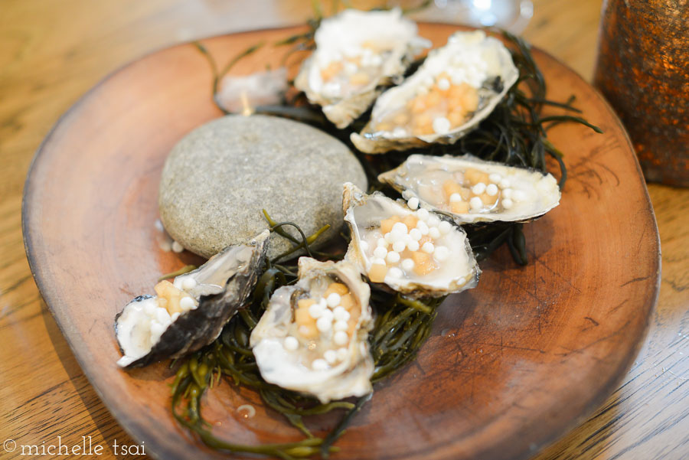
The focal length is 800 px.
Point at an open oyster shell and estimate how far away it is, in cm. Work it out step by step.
Location: (473, 188)
Opposite edges: (378, 176), (559, 199)
Span in the image = sqrt((559 - 378)^2 + (199 - 176)^2) = 182 px
Actual span ≈ 8.1 cm
Depth = focal length * actual span / span in the image = 800 * 8.1 / 182 = 35.6 cm
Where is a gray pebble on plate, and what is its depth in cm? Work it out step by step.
Location: (253, 182)
Opposite edges: (158, 197), (360, 165)
Span in the image = sqrt((360 - 158)^2 + (197 - 165)^2) = 205 px
Actual span ≈ 9.3 cm
Depth = focal length * actual span / span in the image = 800 * 9.3 / 205 = 36.3 cm
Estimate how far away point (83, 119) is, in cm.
40.0
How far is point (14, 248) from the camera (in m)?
0.399
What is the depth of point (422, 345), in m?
0.322
